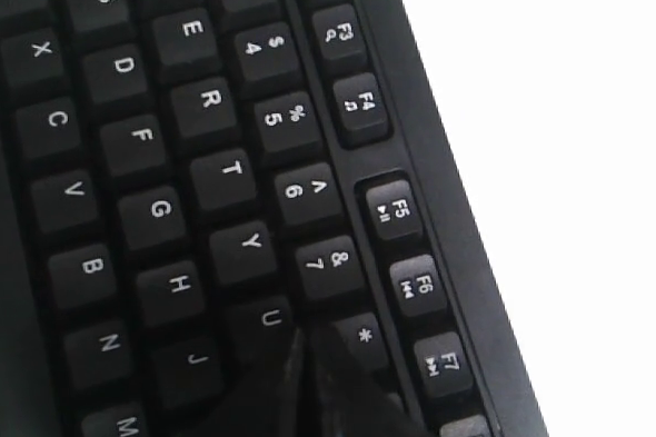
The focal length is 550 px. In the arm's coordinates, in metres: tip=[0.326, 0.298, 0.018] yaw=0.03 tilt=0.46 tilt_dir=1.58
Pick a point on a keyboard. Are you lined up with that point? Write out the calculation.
Keyboard: pixel (190, 179)
Going straight down, the gripper lands at: (305, 389)
Error right in the picture ≈ -0.029 m
Error up in the picture ≈ 0.050 m
Picture right, in the arm's axes = (cos(yaw), sin(yaw)) = (cos(0.03), sin(0.03)) = (1.000, 0.030)
Picture up, in the arm's axes = (-sin(yaw), cos(yaw)) = (-0.030, 1.000)
Move = error right * picture right + error up * picture up = -0.029 * (1.000, 0.030) + 0.050 * (-0.030, 1.000) = (-0.031, 0.049) m
Goal = tip + move = (0.326, 0.298) + (-0.031, 0.049) = (0.295, 0.347) m
Length of the move = sqrt((-0.031)^2 + 0.049^2) = 0.058 m
Lined up (within 0.02 m)? 0.058 >= 0.02, so no
